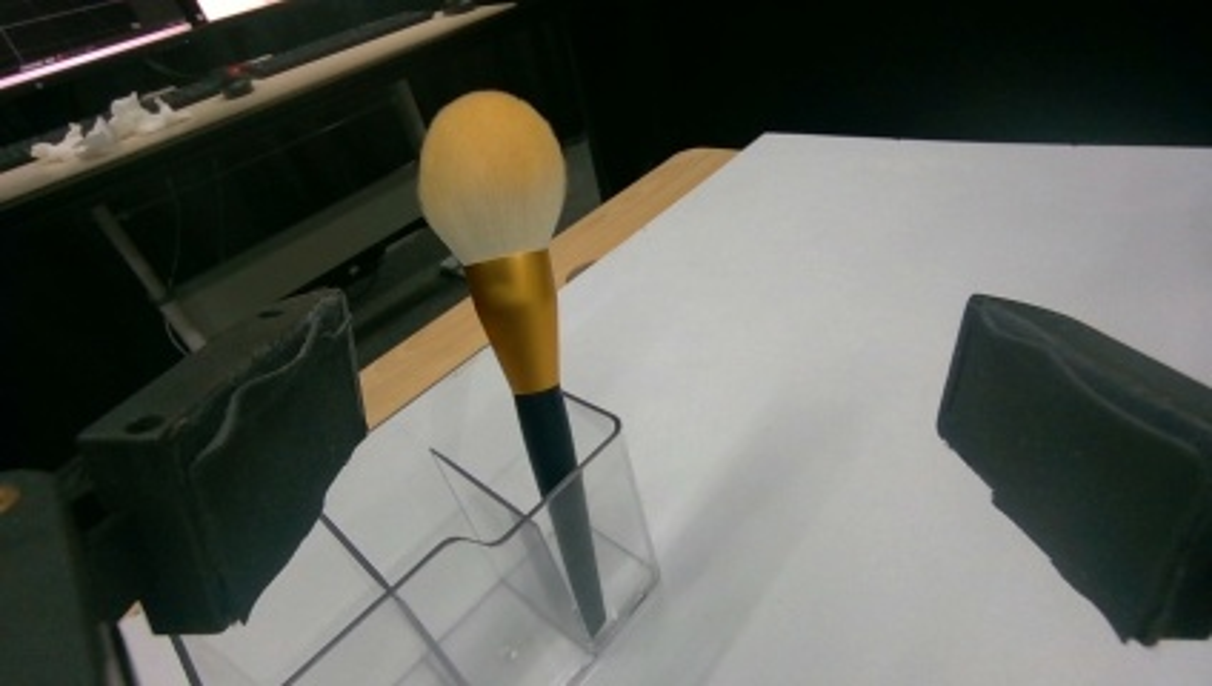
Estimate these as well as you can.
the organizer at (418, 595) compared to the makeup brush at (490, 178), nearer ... organizer
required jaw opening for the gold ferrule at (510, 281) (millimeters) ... 23
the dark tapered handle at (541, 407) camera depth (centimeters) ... 21
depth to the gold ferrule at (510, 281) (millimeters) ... 194
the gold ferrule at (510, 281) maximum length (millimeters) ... 44
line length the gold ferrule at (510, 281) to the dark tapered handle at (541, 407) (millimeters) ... 43
